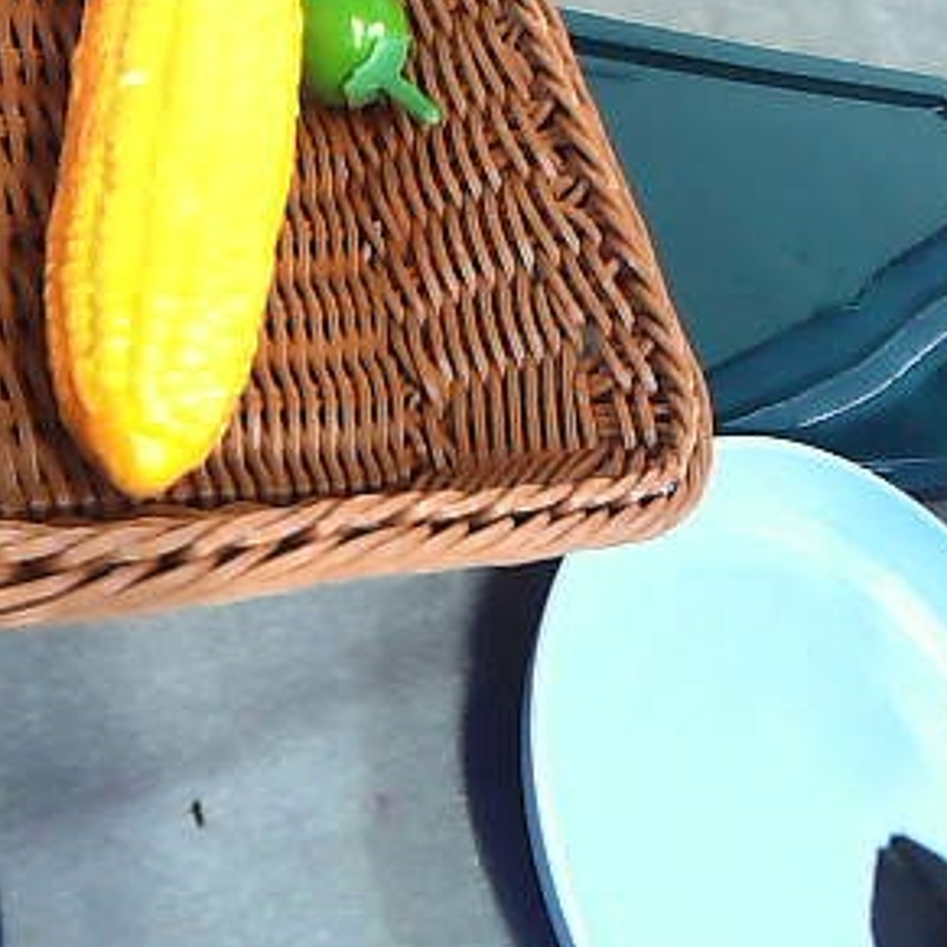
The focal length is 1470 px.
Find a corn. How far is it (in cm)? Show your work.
Pixel: (174, 183)
Edge pixels: (59, 174), (281, 208)
Apparent span = √((281 − 59)² + (208 − 174)²) = 225 px
Actual span ≈ 4.4 cm
Distance from the camera = focal length × actual span ÷ apparent span = 1470 × 4.4 ÷ 225 = 28.7 cm
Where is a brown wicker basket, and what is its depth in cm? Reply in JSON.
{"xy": [476, 395], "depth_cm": 34.6}
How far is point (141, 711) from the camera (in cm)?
29.7
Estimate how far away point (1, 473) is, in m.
0.290
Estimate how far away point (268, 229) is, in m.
0.300
